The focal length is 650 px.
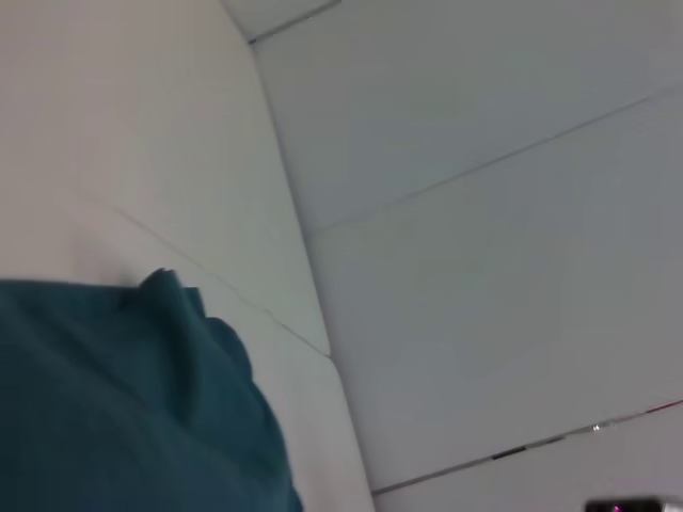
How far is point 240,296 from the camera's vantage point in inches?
24.93

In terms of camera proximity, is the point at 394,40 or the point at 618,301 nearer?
the point at 618,301

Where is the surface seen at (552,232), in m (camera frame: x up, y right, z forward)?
(0.037, 0.288, 0.864)

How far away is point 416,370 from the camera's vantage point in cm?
86.3

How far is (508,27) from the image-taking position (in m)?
0.985

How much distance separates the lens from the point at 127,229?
0.461 metres

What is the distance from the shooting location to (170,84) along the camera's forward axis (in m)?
0.663

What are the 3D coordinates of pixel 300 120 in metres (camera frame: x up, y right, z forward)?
(0.229, -0.055, 1.061)

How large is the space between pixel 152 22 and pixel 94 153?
284mm

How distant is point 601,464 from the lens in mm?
754

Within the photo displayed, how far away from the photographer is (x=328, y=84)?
1065 mm

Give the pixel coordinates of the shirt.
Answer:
(118, 405)

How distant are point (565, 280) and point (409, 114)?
346mm

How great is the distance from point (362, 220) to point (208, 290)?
1.446 feet

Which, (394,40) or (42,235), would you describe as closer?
(42,235)

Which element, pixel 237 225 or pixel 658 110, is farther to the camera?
pixel 658 110

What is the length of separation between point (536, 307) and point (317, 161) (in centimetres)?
40.5

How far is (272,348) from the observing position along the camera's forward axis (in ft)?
2.194
